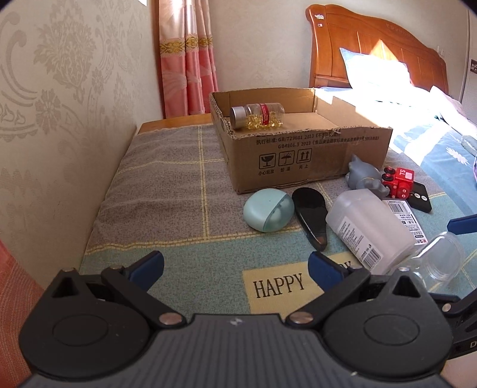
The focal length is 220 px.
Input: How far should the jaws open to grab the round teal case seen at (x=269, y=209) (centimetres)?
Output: 5.5 cm
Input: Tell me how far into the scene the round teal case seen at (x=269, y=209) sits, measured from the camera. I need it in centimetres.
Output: 22.7 cm
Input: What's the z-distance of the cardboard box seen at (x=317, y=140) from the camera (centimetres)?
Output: 24.9 cm
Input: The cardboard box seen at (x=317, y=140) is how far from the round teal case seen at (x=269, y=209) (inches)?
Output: 4.2 in
